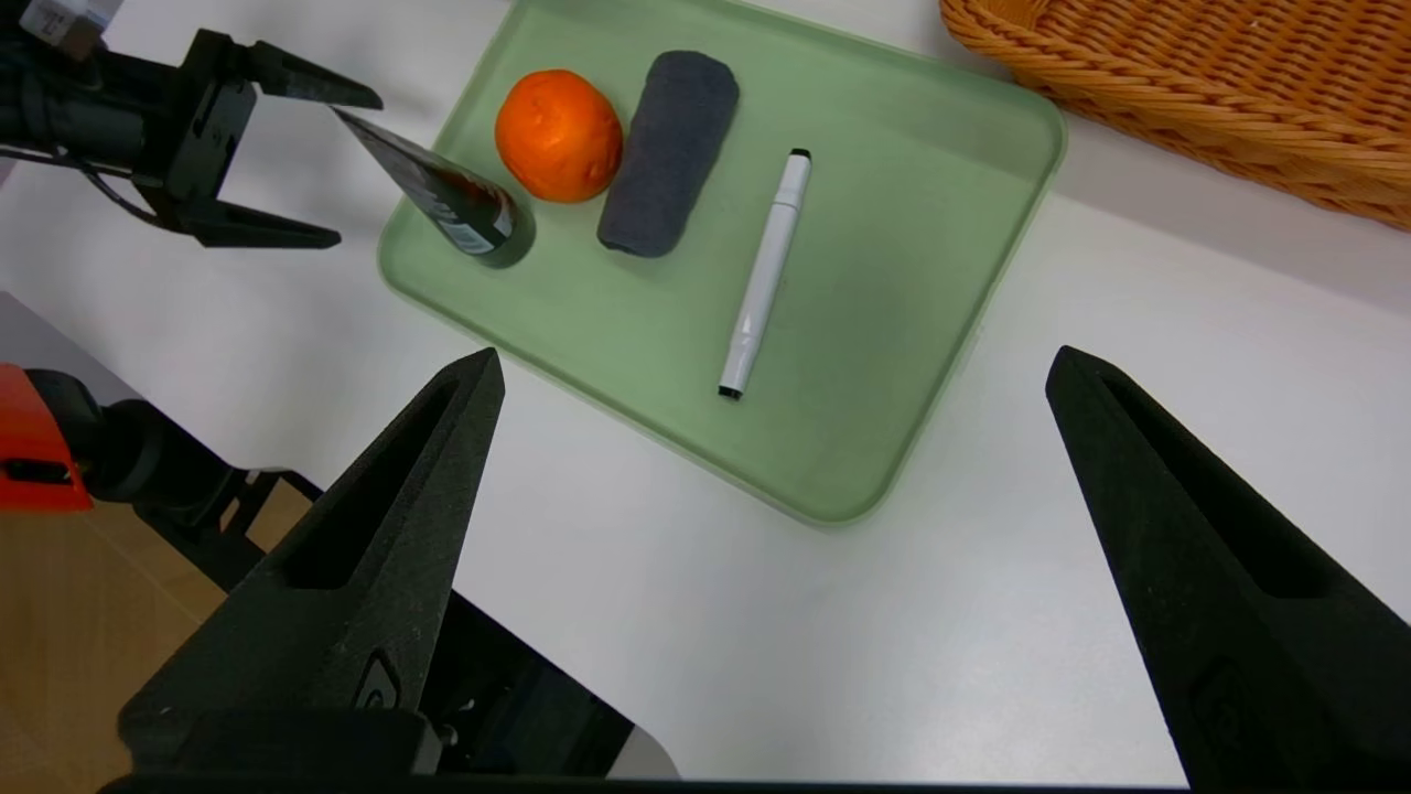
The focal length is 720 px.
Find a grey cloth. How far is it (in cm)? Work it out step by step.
Position in the image: (692, 89)
Edges: (635, 255), (705, 55)
Size in the image = sqrt((705 - 635)^2 + (255 - 55)^2) = 212 px
Physical size: about 12.5 cm
Depth = focal length * physical size / size in the image = 720 * 12.5 / 212 = 42.5 cm
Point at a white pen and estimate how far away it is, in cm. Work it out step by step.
Position in the image: (772, 257)
Edges: (730, 397), (803, 149)
Size in the image = sqrt((803 - 730)^2 + (397 - 149)^2) = 259 px
Physical size: about 15.1 cm
Depth = focal length * physical size / size in the image = 720 * 15.1 / 259 = 42.0 cm
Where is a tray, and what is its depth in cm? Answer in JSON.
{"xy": [933, 141], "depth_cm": 41.1}
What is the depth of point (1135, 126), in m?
0.373
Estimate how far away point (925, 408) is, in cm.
38.3
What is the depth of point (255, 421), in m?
0.506
